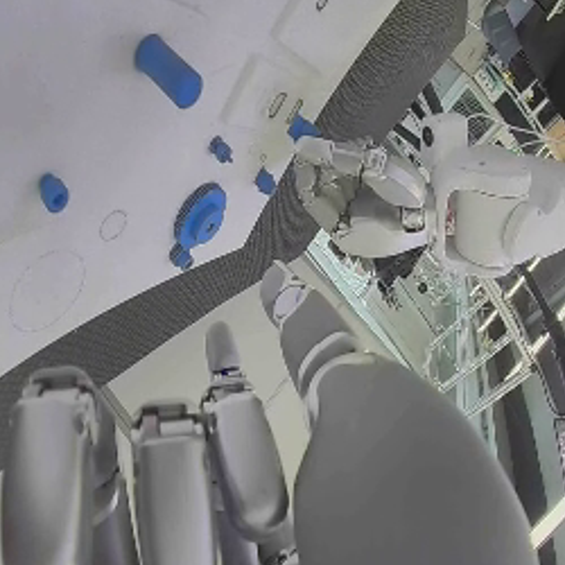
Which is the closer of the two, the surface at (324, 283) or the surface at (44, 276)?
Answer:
the surface at (44, 276)
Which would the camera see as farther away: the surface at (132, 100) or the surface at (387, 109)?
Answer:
the surface at (387, 109)
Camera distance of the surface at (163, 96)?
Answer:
18.7 cm
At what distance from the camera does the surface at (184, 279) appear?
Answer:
39.3 cm
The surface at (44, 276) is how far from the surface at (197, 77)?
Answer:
15.1 cm
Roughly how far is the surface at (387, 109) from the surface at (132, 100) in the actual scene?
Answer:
50.4 cm
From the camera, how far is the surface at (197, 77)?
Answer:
13.9 cm
